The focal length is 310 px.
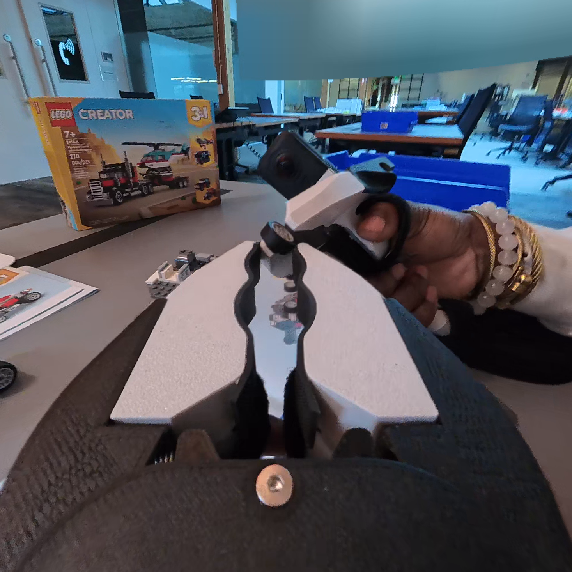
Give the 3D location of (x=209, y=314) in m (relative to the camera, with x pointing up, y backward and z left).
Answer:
(-0.008, -0.089, 0.022)

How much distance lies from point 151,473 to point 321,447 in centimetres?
15.6

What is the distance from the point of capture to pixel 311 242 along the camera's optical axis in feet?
0.61

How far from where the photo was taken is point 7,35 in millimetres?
3338

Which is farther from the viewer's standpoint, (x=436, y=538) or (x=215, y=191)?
(x=215, y=191)

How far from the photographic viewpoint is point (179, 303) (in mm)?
92

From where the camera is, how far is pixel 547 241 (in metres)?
0.22

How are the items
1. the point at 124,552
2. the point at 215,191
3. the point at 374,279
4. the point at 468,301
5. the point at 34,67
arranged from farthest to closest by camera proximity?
the point at 34,67 > the point at 215,191 > the point at 468,301 > the point at 374,279 > the point at 124,552

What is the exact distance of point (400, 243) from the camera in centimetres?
19.5

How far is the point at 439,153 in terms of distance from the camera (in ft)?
5.59

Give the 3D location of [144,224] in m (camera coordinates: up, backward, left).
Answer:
(0.108, -0.524, 0.243)

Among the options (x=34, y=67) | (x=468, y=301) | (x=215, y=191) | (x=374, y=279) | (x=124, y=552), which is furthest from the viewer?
(x=34, y=67)

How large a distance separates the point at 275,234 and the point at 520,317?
24.4 centimetres

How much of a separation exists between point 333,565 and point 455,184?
14.80 inches

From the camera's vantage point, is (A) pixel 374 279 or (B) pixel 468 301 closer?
(A) pixel 374 279

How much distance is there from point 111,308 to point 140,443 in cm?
28.7

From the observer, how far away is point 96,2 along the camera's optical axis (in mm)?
4013

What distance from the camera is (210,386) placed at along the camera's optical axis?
0.07 metres

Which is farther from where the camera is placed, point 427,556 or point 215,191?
point 215,191

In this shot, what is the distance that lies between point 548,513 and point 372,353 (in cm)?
3.8

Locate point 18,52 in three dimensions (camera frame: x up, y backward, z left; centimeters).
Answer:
(276.2, -346.2, 316.6)

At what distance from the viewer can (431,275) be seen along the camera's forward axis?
235 mm

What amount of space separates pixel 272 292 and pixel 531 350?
223 mm
